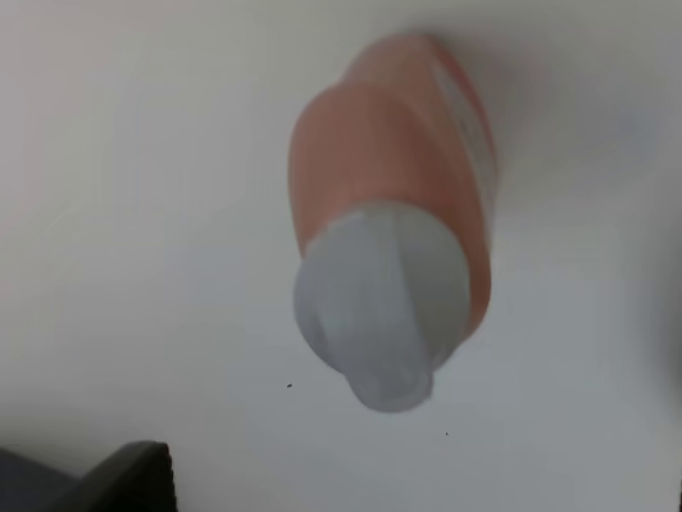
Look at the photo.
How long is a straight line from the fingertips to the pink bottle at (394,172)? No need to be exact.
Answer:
It's 6 cm.
